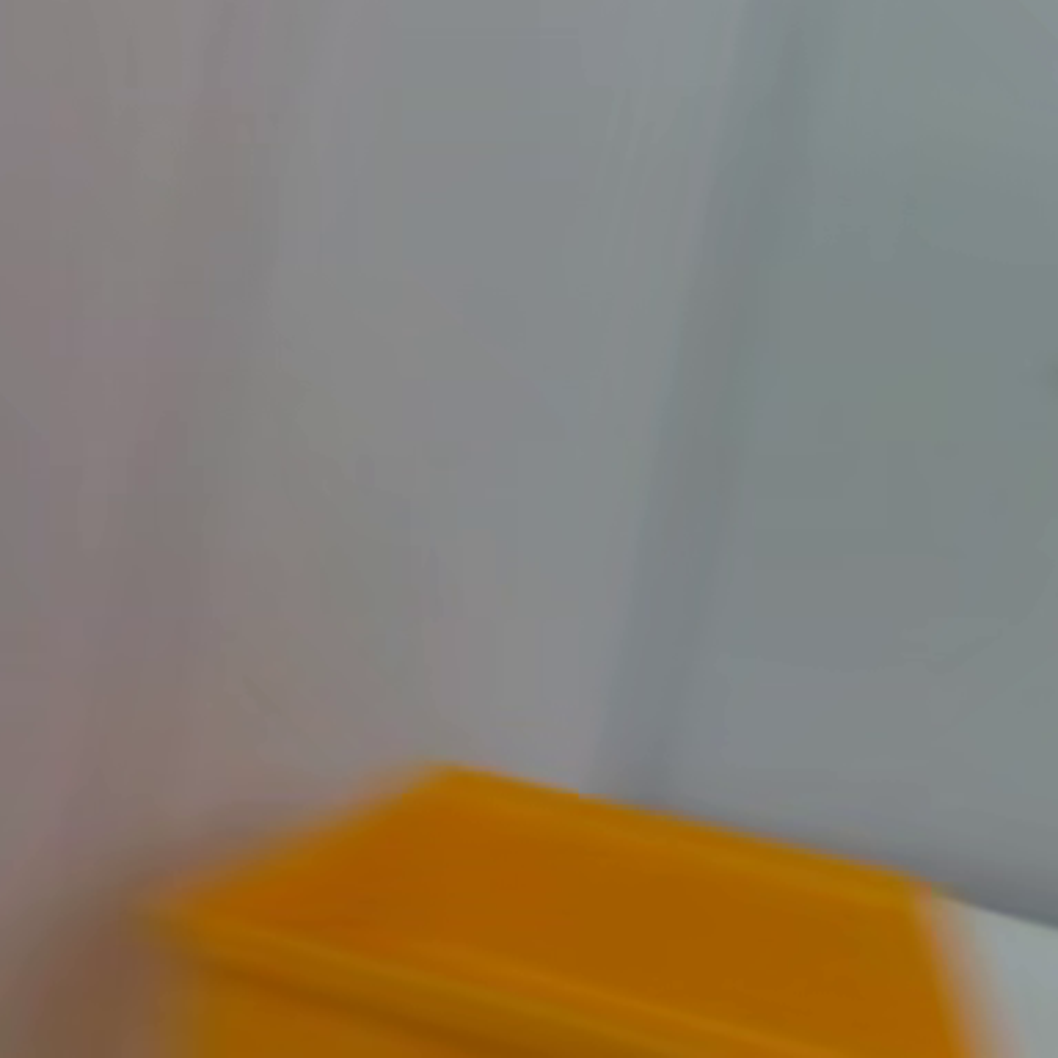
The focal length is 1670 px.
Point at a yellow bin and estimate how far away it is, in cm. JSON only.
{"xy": [483, 918], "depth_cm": 57.0}
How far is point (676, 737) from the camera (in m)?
0.859
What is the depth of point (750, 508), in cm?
83.6
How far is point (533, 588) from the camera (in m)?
0.693
